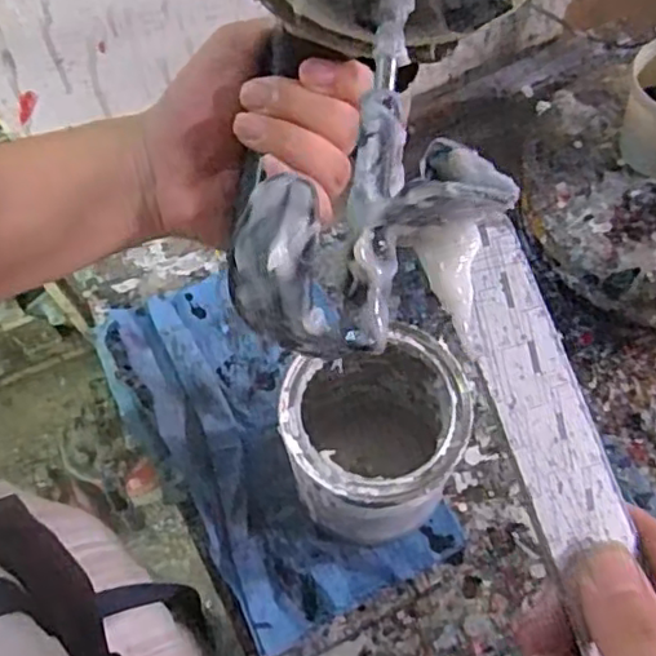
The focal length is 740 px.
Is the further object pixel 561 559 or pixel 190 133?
pixel 190 133

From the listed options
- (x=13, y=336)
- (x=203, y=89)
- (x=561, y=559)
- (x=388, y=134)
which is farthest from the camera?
(x=13, y=336)

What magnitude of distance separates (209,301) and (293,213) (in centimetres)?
39.1

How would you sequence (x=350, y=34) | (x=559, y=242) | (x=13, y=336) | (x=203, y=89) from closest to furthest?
(x=350, y=34)
(x=203, y=89)
(x=559, y=242)
(x=13, y=336)

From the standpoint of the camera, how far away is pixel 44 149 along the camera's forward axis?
372mm

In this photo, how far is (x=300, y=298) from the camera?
0.244 meters

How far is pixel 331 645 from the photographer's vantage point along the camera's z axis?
496 millimetres

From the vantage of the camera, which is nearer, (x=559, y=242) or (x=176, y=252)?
(x=559, y=242)

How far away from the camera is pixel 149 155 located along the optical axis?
0.368 m

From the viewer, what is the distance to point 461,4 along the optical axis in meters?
0.276

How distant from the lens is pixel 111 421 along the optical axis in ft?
4.467

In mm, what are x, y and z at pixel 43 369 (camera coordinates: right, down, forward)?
(-586, 86, 1539)

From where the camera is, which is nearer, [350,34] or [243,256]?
[243,256]

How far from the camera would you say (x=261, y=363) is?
59.5 centimetres

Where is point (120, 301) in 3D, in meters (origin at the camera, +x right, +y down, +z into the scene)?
(-0.172, -0.022, 0.620)

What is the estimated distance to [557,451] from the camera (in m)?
0.242

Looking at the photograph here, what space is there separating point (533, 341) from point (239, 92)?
0.192m

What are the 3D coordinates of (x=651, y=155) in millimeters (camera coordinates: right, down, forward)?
(237, -126, 534)

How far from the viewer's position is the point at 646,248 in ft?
1.741

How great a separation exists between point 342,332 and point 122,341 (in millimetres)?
378

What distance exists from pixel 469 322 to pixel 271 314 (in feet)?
0.226

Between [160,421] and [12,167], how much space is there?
9.53 inches

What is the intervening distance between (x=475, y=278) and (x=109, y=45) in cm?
40.4
